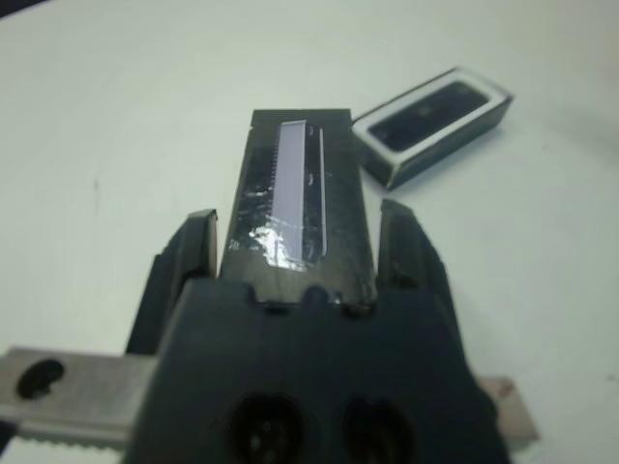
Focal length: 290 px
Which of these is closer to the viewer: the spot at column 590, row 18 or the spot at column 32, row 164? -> The spot at column 32, row 164.
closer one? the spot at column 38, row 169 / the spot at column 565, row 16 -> The spot at column 38, row 169.
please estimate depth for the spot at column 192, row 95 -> Approximately 24.6 cm.
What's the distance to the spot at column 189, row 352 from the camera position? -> Approximately 4.6 cm.
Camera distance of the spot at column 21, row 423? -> Approximately 4.6 cm.
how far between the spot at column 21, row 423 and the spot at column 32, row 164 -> Approximately 24.5 cm.
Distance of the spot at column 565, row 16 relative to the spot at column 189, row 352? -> Approximately 44.7 cm.
